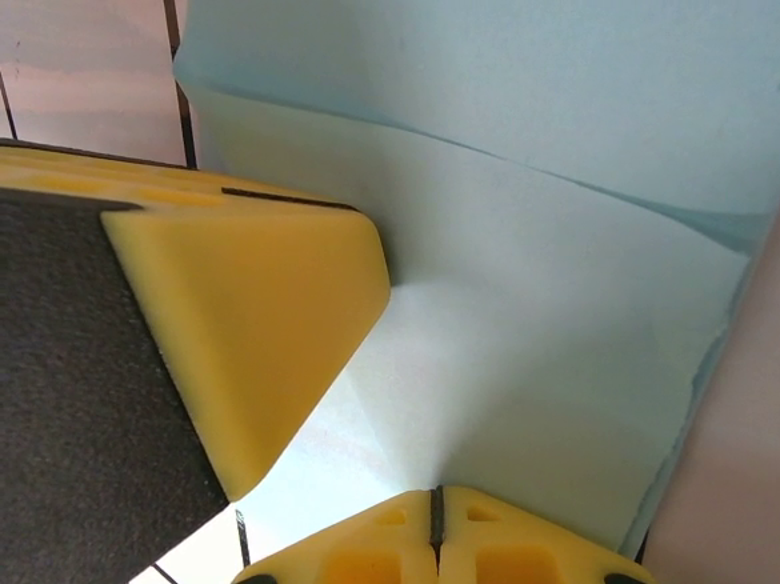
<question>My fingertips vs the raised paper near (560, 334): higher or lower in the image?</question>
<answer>lower</answer>
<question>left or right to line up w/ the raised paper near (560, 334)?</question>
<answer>right</answer>
